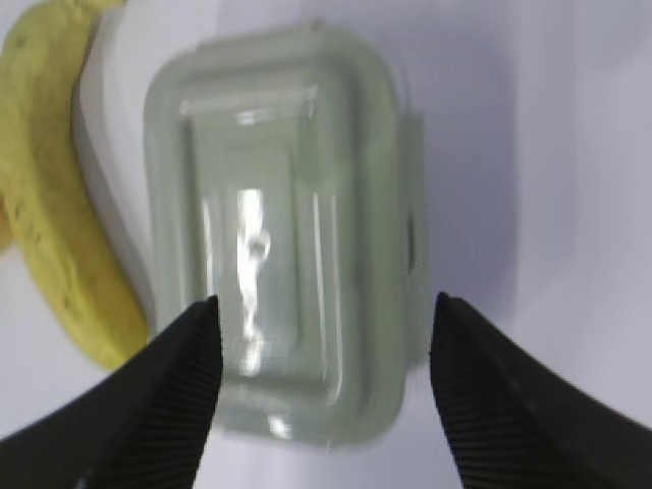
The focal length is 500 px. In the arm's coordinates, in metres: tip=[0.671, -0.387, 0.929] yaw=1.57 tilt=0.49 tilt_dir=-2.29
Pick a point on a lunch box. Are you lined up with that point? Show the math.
Lunch box: pixel (280, 234)
Going straight down, the gripper lands at: (375, 286)
Gap right in the image ~ -0.034 m
Gap up in the image ~ 0.016 m
Image right, in the arm's axes = (cos(yaw), sin(yaw)) = (cos(1.57), sin(1.57)) = (0.001, 1.000)
Image up, in the arm's axes = (-sin(yaw), cos(yaw)) = (-1.000, 0.001)
Move = gap right * image right + gap up * image up = -0.034 * (0.001, 1.000) + 0.016 * (-1.000, 0.001) = (-0.016, -0.034) m
New position = tip + move = (0.671, -0.387) + (-0.016, -0.034) = (0.655, -0.421) m
Distance to move = sqrt((-0.016)**2 + (-0.034)**2) = 0.038 m
Lined up (within 0.02 m)? 0.038 >= 0.02, so no
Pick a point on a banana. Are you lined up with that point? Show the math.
Banana: pixel (61, 214)
Going straight down, the gripper lands at: (375, 286)
Gap right in the image ~ -0.173 m
Gap up in the image ~ 0.016 m
Image right, in the arm's axes = (cos(yaw), sin(yaw)) = (cos(1.57), sin(1.57)) = (0.001, 1.000)
Image up, in the arm's axes = (-sin(yaw), cos(yaw)) = (-1.000, 0.001)
Move = gap right * image right + gap up * image up = -0.173 * (0.001, 1.000) + 0.016 * (-1.000, 0.001) = (-0.016, -0.173) m
New position = tip + move = (0.671, -0.387) + (-0.016, -0.173) = (0.655, -0.560) m
Distance to move = sqrt((-0.016)**2 + (-0.173)**2) = 0.174 m
Lined up (within 0.02 m)? 0.174 >= 0.02, so no
